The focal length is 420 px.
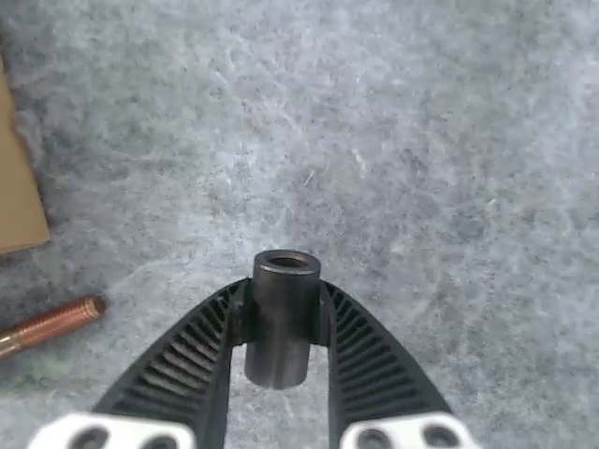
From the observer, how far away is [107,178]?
0.157 metres

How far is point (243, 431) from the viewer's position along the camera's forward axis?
0.158 m

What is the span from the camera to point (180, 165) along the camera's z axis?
15.6 centimetres

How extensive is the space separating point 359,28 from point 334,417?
0.429 feet

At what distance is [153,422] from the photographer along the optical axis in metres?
0.076

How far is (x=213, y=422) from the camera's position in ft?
0.273

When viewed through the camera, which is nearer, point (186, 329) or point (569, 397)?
point (186, 329)

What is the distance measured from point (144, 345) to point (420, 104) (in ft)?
0.444

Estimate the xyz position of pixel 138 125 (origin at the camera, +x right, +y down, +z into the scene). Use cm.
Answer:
(-6.3, -3.7, 15.6)

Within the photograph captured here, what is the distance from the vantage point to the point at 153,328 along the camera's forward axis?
159mm

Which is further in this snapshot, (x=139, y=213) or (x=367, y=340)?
(x=139, y=213)

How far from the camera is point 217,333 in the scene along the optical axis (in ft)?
0.340

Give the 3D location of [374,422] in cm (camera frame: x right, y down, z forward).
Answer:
(1.2, 3.6, 7.8)

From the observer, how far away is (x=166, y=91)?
0.512ft

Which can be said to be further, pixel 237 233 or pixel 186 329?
pixel 237 233

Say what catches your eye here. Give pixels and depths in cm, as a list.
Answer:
- upright dark sleeve [284,312]: 11.6 cm

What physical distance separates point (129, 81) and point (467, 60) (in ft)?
0.405

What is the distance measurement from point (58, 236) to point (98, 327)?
0.037m
